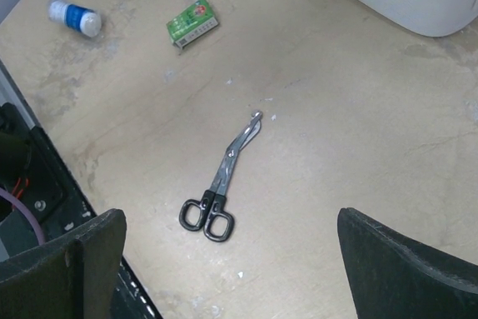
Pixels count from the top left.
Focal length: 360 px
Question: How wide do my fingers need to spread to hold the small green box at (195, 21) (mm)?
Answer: 36 millimetres

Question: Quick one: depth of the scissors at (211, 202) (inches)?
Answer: 15.2 inches

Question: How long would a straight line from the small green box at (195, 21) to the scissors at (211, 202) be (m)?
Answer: 0.214 metres

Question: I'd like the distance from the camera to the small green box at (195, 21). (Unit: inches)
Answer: 16.6 inches

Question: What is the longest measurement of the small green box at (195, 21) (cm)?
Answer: 5.8 centimetres

